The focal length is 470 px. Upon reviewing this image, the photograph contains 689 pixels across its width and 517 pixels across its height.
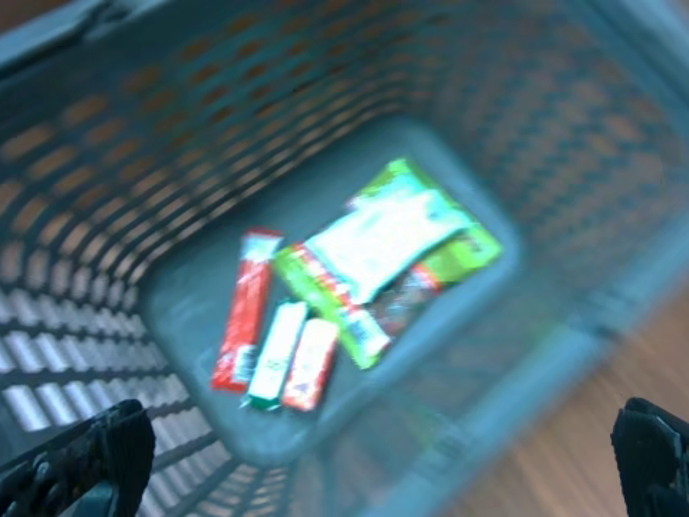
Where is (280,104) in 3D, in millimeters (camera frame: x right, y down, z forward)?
(-51, -124, 382)

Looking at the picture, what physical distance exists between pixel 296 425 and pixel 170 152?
0.837 ft

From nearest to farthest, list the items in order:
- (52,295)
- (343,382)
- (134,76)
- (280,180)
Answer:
(134,76), (52,295), (343,382), (280,180)

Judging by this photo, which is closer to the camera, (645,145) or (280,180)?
(645,145)

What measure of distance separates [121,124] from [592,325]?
30.0 centimetres

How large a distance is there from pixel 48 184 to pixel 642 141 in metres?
0.388

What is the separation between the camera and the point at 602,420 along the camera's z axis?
0.458 m

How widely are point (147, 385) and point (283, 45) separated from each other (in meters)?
0.272

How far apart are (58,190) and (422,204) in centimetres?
29.2

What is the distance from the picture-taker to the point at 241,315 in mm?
450

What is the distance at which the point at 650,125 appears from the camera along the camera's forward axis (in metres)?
0.281

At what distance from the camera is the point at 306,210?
0.485m

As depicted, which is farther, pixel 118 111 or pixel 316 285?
pixel 316 285

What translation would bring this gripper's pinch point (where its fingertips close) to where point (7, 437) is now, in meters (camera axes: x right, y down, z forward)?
(-0.157, 0.046, 0.125)

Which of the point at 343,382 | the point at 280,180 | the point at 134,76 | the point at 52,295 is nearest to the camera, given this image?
the point at 134,76

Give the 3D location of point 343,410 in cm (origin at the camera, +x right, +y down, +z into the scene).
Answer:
(0.0, 13.9, 42.8)

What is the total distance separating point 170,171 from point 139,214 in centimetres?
4.8

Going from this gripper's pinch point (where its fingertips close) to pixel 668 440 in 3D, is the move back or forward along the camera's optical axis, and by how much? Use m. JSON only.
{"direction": "back", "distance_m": 0.022}

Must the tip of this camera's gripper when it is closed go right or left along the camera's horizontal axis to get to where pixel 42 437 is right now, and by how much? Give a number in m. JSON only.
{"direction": "left", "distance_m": 0.153}

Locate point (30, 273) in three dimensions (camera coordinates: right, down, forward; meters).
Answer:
(-0.204, 0.010, 0.321)

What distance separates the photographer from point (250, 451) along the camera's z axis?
1.388 ft

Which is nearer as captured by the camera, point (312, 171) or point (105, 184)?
point (105, 184)

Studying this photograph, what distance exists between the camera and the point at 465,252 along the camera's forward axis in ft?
1.481

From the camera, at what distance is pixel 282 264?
0.464 m

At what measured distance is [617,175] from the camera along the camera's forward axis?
32.2cm

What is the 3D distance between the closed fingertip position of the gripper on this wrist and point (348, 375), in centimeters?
35.0

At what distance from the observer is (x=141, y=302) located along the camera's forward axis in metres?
0.451
